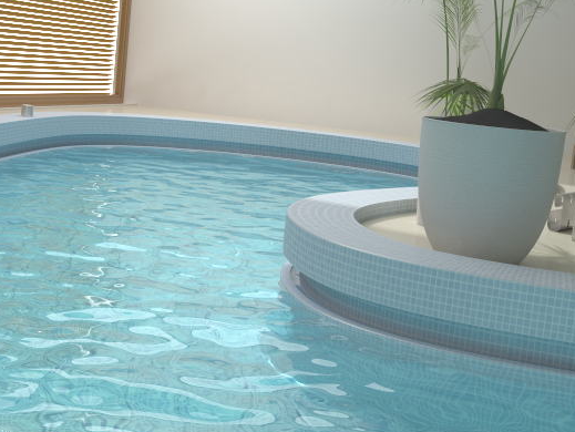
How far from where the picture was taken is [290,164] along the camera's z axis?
34.8 ft

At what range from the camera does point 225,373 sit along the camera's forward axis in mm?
3468

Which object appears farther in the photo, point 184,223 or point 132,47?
point 132,47

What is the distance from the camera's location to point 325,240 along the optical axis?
440 centimetres

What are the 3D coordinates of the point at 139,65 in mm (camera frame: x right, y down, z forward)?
(-2148, -2172, 14047)

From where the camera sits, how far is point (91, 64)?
44.7ft

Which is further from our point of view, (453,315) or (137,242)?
(137,242)

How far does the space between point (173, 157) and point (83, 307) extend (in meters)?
6.07

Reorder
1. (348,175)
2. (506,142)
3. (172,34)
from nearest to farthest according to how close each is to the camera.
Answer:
(506,142), (348,175), (172,34)

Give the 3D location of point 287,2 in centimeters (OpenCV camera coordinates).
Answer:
(0, -292, 1332)

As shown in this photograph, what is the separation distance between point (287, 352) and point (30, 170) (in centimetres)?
490

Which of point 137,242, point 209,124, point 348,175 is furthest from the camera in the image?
point 209,124

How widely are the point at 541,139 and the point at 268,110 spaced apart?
9.38 metres

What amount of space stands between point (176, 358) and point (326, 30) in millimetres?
10143

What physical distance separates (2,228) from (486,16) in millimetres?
8604

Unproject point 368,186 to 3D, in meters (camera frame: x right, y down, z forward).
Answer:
(0.76, -0.28, 9.32)

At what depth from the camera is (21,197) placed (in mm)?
6687

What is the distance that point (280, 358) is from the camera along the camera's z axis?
3.71 metres

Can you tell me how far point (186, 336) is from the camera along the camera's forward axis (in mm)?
3865

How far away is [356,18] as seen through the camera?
515 inches

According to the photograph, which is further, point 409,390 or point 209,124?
point 209,124

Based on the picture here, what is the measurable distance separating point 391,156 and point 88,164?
3.43m

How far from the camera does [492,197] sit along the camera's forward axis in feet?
14.4
